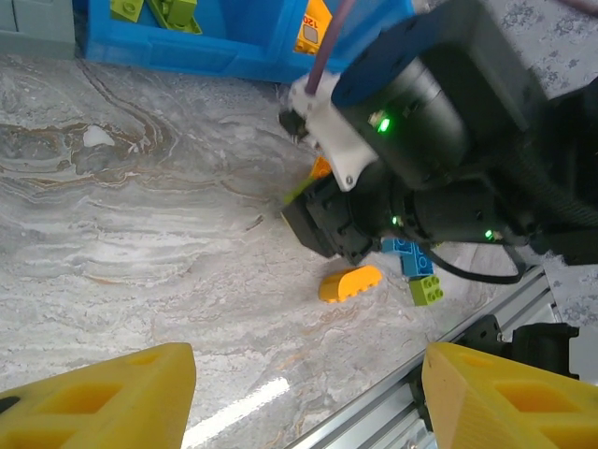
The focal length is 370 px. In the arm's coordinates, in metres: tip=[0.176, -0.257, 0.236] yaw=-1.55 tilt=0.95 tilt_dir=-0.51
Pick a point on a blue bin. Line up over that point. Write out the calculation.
Blue bin: pixel (248, 39)
Going straight down, the gripper lands at: (133, 352)
Offset right in the picture ≈ 0.052 m
Offset up in the picture ≈ 0.281 m
Picture right, in the arm's axes = (cos(yaw), sin(yaw)) = (cos(-1.55), sin(-1.55)) = (0.021, -1.000)
Picture up, in the arm's axes = (-sin(yaw), cos(yaw)) = (1.000, 0.021)
Move = offset right · picture right + offset up · picture up = 0.052 · (0.021, -1.000) + 0.281 · (1.000, 0.021) = (0.282, -0.046) m
New position = tip + move = (0.176, -0.257) + (0.282, -0.046) = (0.458, -0.303) m
Distance to move = √(0.282² + (-0.046)²) = 0.286 m
Lined up before the move (within 0.02 m)? 0.286 ≥ 0.02, so no
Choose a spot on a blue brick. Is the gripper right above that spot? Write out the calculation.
Blue brick: pixel (416, 266)
Going straight down, the gripper lands at: (133, 352)
Offset right in the picture ≈ 0.292 m
Offset up in the picture ≈ 0.096 m
Picture right, in the arm's axes = (cos(yaw), sin(yaw)) = (cos(-1.55), sin(-1.55)) = (0.021, -1.000)
Picture up, in the arm's axes = (-sin(yaw), cos(yaw)) = (1.000, 0.021)
Move = offset right · picture right + offset up · picture up = 0.292 · (0.021, -1.000) + 0.096 · (1.000, 0.021) = (0.102, -0.290) m
New position = tip + move = (0.176, -0.257) + (0.102, -0.290) = (0.278, -0.547) m
Distance to move = √(0.102² + (-0.290)²) = 0.307 m
Lined up (within 0.02 m)? 0.307 ≥ 0.02, so no
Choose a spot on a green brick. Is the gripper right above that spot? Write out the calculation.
Green brick: pixel (426, 292)
Going straight down, the gripper lands at: (133, 352)
Offset right in the picture ≈ 0.311 m
Offset up in the picture ≈ 0.068 m
Picture right, in the arm's axes = (cos(yaw), sin(yaw)) = (cos(-1.55), sin(-1.55)) = (0.021, -1.000)
Picture up, in the arm's axes = (-sin(yaw), cos(yaw)) = (1.000, 0.021)
Move = offset right · picture right + offset up · picture up = 0.311 · (0.021, -1.000) + 0.068 · (1.000, 0.021) = (0.075, -0.310) m
New position = tip + move = (0.176, -0.257) + (0.075, -0.310) = (0.251, -0.567) m
Distance to move = √(0.075² + (-0.310)²) = 0.319 m
Lined up (within 0.02 m)? 0.319 ≥ 0.02, so no
